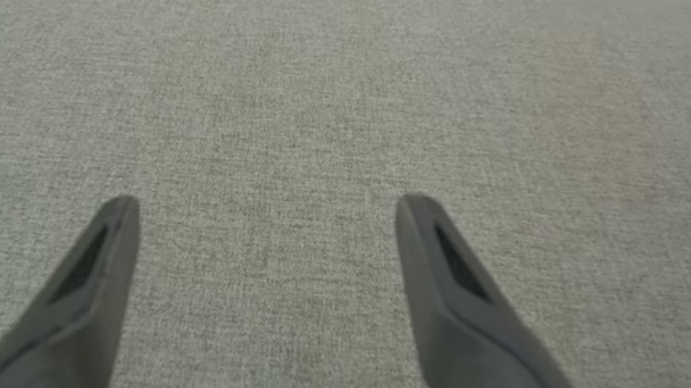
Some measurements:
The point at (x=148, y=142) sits two hundred fourteen millimetres from the camera.
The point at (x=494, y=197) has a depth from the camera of two hundred eighteen millimetres.
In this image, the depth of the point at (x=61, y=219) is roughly one hundred eighty-five millimetres.
